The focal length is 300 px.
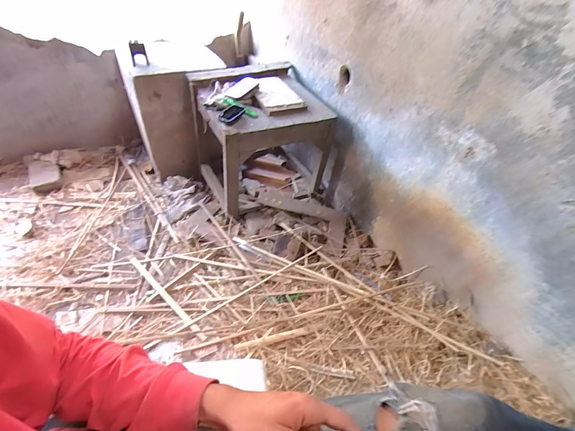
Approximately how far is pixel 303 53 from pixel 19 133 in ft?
4.545

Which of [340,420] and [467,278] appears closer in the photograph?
[340,420]

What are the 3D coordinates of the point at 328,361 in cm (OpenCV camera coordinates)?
(11.8, 42.2, 87.8)

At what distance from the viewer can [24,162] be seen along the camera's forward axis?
1446mm

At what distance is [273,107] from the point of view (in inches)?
42.32

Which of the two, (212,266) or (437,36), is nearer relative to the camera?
(437,36)

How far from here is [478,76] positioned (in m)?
0.708

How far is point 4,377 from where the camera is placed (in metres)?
0.290

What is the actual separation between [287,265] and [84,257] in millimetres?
715

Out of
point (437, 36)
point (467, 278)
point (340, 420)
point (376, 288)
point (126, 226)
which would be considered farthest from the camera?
point (126, 226)

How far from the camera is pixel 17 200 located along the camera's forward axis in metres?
1.274

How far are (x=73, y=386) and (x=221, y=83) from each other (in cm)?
112.2

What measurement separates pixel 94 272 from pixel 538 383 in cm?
136.4

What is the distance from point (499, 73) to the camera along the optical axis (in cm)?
67.1

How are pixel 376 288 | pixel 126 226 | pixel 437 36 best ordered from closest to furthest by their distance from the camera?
1. pixel 437 36
2. pixel 376 288
3. pixel 126 226

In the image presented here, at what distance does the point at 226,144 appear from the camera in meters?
0.999

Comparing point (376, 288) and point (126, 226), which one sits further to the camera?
point (126, 226)

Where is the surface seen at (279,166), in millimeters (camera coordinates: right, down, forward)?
(-42, -251, 1541)

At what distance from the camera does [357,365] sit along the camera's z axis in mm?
879

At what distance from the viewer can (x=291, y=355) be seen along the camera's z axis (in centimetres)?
87.7

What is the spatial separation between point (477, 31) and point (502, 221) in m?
0.452

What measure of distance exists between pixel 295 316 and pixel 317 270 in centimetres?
20.7

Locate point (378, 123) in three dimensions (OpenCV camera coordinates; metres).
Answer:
(0.305, -0.308, 1.017)
